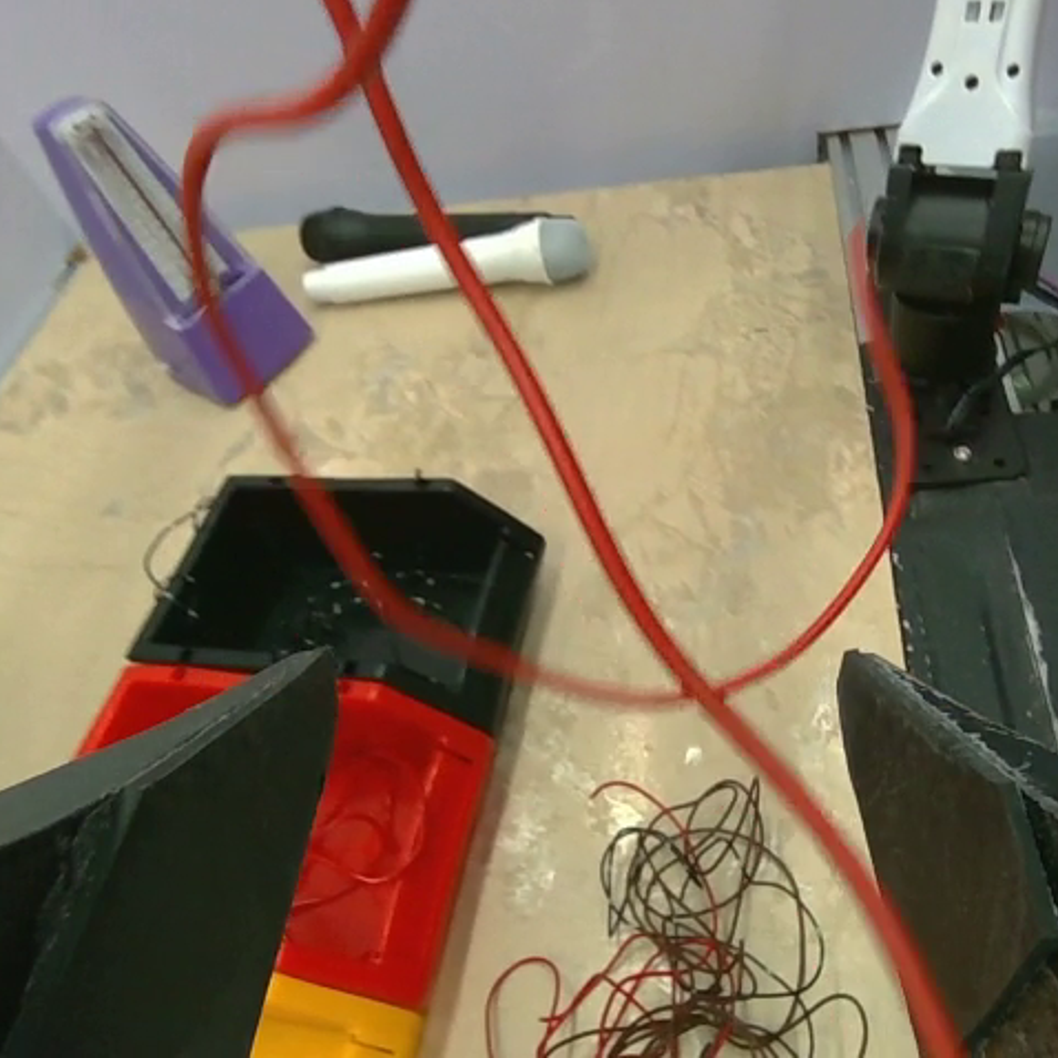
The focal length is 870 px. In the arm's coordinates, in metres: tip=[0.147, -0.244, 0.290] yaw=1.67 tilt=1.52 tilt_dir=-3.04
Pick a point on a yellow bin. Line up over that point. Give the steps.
Yellow bin: at (310, 1023)
Spot straight below the gripper: (731, 998)
Error right in the image ≈ -0.161 m
Error up in the image ≈ -0.010 m
Image right, in the arm's axes = (cos(yaw), sin(yaw)) = (cos(1.67), sin(1.67)) = (-0.099, 0.995)
Image up, in the arm's axes = (-sin(yaw), cos(yaw)) = (-0.995, -0.099)
Move = error right · image right + error up · image up = -0.161 · (-0.099, 0.995) + (-0.010) · (-0.995, -0.099) = (0.026, -0.159) m
Target = tip + move = (0.147, -0.244) + (0.026, -0.159) = (0.173, -0.403) m
Length of the move = √(0.026² + (-0.159)²) = 0.161 m
Lined up before moving (within 0.02 m)? 0.161 ≥ 0.02, so no
